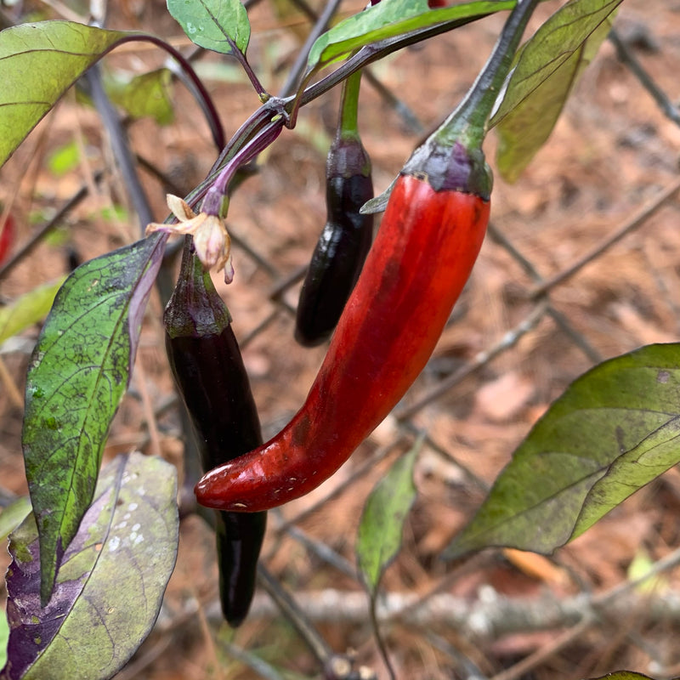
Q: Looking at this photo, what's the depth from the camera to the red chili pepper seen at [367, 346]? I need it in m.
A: 0.202 metres.
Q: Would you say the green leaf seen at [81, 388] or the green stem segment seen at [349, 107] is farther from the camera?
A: The green stem segment.
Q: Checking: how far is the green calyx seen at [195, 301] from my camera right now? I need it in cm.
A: 21.2 centimetres.
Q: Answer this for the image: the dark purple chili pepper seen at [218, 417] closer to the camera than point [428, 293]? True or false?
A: False.
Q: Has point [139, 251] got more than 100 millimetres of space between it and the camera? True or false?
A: True.
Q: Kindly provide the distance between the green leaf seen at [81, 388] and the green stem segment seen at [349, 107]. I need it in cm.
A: 8.8 centimetres.
